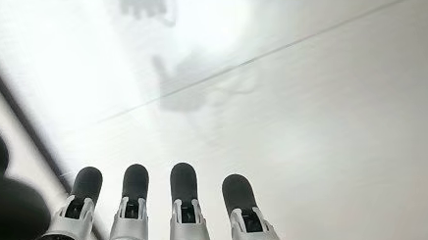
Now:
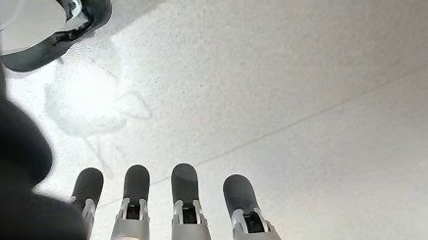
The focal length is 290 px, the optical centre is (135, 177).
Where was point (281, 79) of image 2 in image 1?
out of view
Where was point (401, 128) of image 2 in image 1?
out of view
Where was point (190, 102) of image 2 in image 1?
out of view
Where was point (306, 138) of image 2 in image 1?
out of view
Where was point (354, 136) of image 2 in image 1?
out of view
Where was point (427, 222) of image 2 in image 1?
out of view
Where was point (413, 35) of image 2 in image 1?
out of view
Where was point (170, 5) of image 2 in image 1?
out of view
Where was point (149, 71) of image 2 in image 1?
out of view
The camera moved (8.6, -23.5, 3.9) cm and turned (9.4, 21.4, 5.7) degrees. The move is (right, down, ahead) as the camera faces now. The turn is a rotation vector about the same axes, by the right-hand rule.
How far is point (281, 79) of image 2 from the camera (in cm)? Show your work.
Same point in image 1: out of view, so can't triangulate
Depth ≈ 53.0 cm
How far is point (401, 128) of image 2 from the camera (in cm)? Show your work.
Same point in image 1: out of view, so can't triangulate
Depth ≈ 61.2 cm
